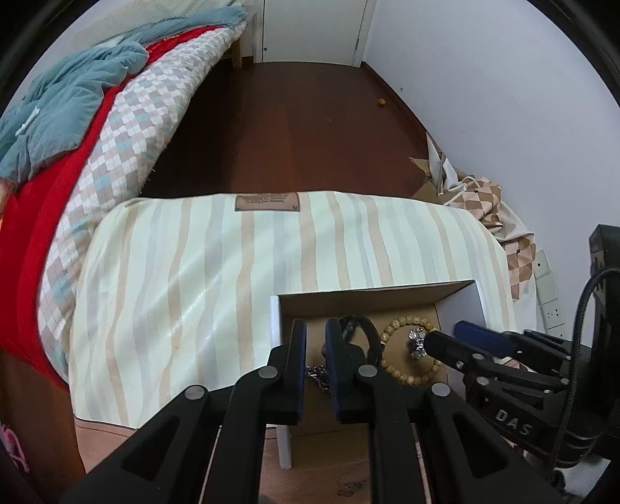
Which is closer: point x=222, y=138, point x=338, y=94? Point x=222, y=138 is closest.
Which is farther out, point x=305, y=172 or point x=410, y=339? That's point x=305, y=172.
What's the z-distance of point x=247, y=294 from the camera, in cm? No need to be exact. About 21 cm from the camera.
